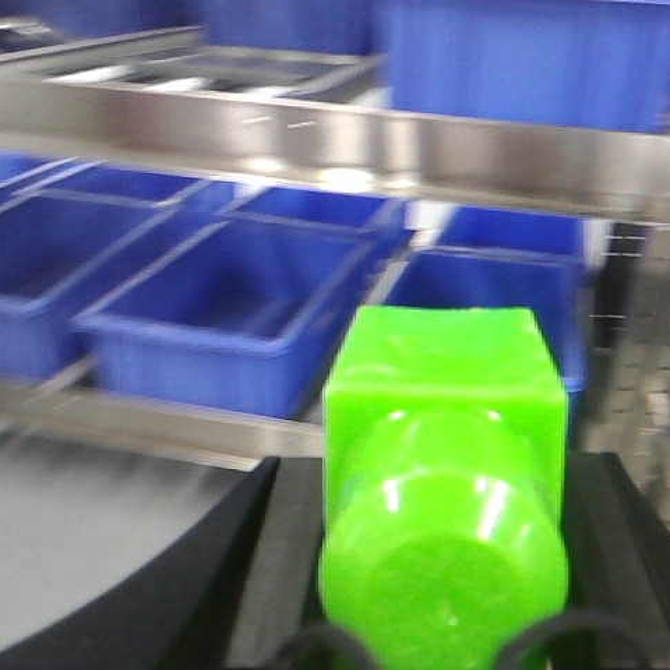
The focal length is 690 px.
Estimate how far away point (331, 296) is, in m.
1.26
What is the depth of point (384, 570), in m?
0.09
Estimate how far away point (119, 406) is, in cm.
120.7
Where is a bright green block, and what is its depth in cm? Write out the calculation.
Position in the image: (444, 420)
Opposite edges: (324, 487), (563, 487)
Apparent size = 563 - 324 = 239 px
True size ≈ 3.6 cm
Distance from the camera = focal length * true size / apparent size = 690 * 3.6 / 239 = 10.4 cm
